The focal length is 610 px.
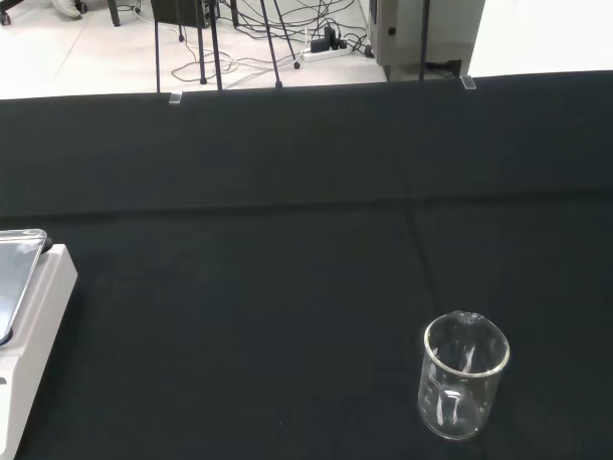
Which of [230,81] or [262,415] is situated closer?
[262,415]

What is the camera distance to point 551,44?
1.856 meters

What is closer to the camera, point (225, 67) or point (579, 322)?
point (579, 322)

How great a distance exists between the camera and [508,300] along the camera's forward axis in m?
0.668

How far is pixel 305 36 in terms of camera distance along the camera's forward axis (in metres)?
2.659

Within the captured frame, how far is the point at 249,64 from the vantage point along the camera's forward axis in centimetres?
248.2

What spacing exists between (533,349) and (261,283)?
11.55 inches

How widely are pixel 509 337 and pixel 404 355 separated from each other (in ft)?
0.366

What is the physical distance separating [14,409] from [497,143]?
2.310 feet

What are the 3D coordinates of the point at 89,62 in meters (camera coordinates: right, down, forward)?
(-0.883, -0.684, 2.534)

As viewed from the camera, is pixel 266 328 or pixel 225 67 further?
pixel 225 67

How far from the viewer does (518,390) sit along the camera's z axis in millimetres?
583

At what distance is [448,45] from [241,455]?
72.34 inches

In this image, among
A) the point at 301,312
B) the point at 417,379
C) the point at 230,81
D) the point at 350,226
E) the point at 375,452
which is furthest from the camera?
the point at 230,81

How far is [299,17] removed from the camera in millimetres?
2800

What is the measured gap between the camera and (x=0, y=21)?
284.0cm

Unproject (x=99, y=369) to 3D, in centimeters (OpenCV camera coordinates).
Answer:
(-20.2, 13.7, 60.8)

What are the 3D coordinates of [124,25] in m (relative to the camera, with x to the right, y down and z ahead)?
(-0.825, -0.928, 2.810)

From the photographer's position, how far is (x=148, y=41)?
8.787ft

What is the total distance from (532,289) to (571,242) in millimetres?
102

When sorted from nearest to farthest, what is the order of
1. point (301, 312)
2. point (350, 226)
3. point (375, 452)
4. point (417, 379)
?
point (375, 452), point (417, 379), point (301, 312), point (350, 226)

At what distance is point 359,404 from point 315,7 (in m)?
2.597

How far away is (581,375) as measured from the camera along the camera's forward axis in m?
0.594
